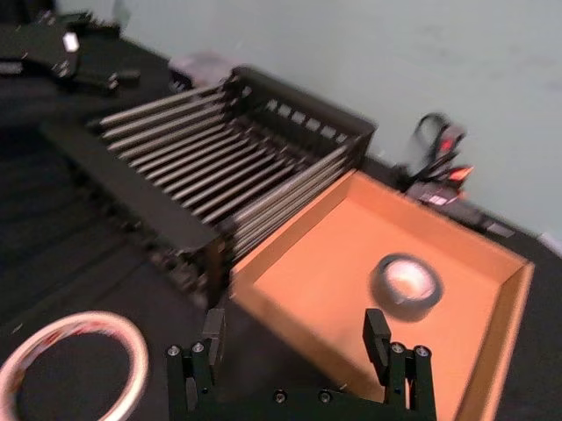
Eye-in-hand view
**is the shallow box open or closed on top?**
open

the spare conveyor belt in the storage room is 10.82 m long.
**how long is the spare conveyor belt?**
10.82 m

**Say the depth of the spot at pixel <449, 386>. A rough figure will do.**
The depth is 27 centimetres.

**Could you estimate how far the silver tape @ <406, 283> is from the camera? A rough figure will do.**
Looks like 34 centimetres.

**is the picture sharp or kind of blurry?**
kind of blurry

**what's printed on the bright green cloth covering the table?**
the cloth is black, not green

